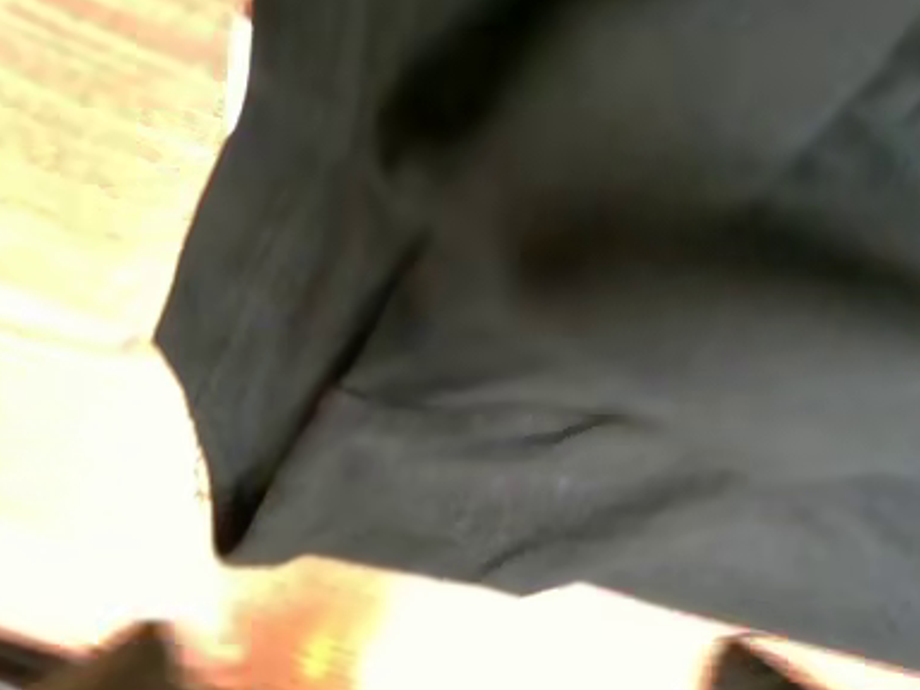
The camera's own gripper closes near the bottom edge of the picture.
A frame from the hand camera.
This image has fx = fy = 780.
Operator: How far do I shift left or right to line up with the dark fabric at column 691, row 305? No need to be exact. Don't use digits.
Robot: Six centimetres right.
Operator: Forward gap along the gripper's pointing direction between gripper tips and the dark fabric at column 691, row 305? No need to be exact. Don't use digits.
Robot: Eleven centimetres.
